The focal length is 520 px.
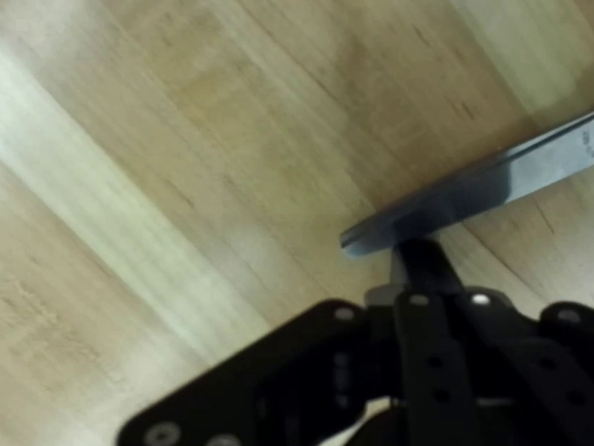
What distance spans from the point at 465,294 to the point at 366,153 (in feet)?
0.18

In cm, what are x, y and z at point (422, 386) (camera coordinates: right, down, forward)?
(2.1, 2.8, 8.8)

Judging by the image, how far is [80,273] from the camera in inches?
7.06

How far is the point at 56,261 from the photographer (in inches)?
7.03

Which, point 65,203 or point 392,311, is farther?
point 65,203

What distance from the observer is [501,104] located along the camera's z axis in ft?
0.50

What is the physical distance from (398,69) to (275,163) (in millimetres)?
46

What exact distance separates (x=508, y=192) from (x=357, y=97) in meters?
0.05

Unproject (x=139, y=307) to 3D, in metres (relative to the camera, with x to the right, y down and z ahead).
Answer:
(-0.053, 0.029, 0.181)

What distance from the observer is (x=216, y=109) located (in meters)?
0.16

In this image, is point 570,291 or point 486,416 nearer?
point 486,416

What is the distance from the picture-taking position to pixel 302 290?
0.573ft

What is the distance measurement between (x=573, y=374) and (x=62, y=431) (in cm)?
18.1

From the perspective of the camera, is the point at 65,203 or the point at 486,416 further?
the point at 65,203

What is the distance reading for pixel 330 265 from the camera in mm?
171

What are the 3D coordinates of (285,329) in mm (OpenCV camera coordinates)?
(-2, 23, 113)

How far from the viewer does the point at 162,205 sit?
169mm

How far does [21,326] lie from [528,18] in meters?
0.19

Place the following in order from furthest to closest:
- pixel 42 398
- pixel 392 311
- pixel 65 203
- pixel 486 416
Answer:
pixel 42 398, pixel 65 203, pixel 392 311, pixel 486 416

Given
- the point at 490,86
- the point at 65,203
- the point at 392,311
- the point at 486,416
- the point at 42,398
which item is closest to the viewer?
the point at 486,416

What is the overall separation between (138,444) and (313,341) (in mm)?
39

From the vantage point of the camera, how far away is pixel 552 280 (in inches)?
6.57

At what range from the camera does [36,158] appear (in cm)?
16.8
